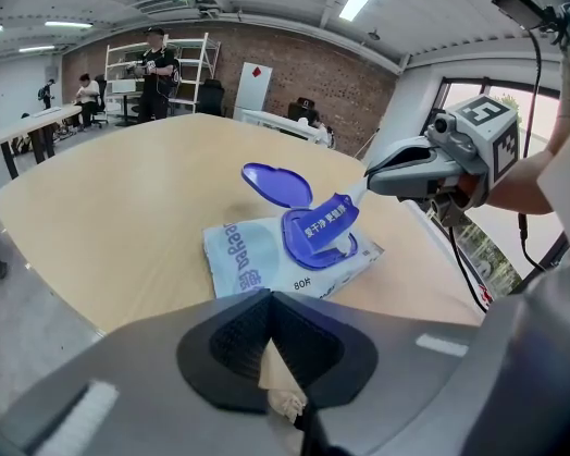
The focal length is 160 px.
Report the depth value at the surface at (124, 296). About 10.1 cm.
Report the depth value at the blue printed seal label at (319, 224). About 16.2 cm.
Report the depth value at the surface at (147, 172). About 23.1 cm.
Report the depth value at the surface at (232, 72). About 256.8 cm.
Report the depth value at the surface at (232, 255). About 14.5 cm.
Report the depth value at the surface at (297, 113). About 246.4 cm.
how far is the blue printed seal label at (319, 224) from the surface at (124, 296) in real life 19.5 cm or so.
